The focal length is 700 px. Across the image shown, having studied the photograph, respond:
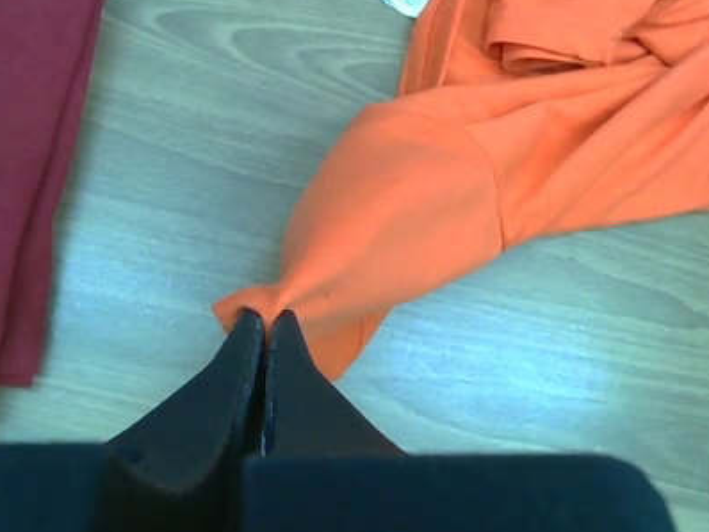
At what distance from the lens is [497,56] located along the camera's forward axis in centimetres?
34.7

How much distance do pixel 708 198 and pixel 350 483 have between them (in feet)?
1.27

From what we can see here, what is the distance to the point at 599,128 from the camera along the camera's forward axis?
1.095 ft

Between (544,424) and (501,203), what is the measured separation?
10.9 centimetres

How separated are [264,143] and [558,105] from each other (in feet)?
0.45

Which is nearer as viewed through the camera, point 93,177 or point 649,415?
point 93,177

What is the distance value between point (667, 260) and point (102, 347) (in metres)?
0.28

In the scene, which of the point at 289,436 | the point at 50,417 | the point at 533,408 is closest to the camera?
the point at 289,436

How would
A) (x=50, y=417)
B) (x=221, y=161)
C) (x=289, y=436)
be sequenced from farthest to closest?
(x=221, y=161)
(x=50, y=417)
(x=289, y=436)

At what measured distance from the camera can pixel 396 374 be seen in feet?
1.06

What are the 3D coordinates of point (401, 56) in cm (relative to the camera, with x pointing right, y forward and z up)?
(2.3, 34.7, 10.5)

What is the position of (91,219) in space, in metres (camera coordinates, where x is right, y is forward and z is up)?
(-0.114, 0.294, 0.020)

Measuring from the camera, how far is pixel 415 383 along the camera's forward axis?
12.78 inches

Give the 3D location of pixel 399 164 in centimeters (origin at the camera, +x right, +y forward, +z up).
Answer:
(1.7, 26.3, 3.8)

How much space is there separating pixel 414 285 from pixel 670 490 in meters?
0.18

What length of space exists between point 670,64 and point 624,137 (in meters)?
0.06

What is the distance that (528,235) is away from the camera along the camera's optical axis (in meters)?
0.33

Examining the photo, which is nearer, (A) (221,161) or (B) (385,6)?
(A) (221,161)

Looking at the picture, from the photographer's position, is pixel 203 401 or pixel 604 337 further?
pixel 604 337

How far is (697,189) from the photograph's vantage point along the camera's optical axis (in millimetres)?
368

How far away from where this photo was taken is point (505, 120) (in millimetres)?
310

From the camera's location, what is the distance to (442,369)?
12.96 inches

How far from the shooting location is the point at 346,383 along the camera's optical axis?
12.40 inches
